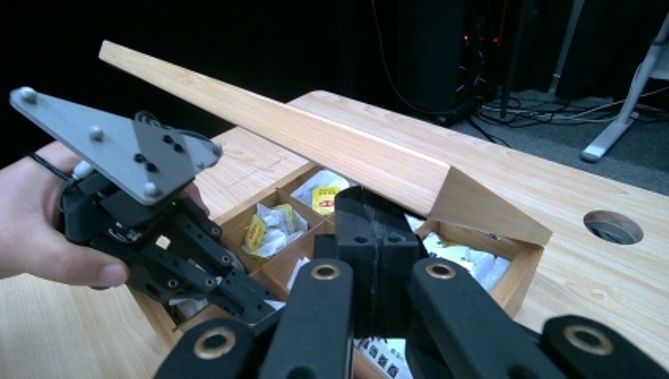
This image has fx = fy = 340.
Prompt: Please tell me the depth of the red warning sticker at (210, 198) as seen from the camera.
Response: The camera can't see the red warning sticker from here.

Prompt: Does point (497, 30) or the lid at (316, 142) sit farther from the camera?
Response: Between point (497, 30) and the lid at (316, 142), the greater distance from the camera belongs to point (497, 30).

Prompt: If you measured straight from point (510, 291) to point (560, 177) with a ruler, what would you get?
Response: The Euclidean distance from point (510, 291) to point (560, 177) measures 0.271 m.

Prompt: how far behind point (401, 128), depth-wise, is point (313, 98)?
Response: Point (313, 98) sits deeper in the scene than point (401, 128), by 0.133 m.

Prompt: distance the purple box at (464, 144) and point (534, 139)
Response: I can't tell, because I don't see any purple box.

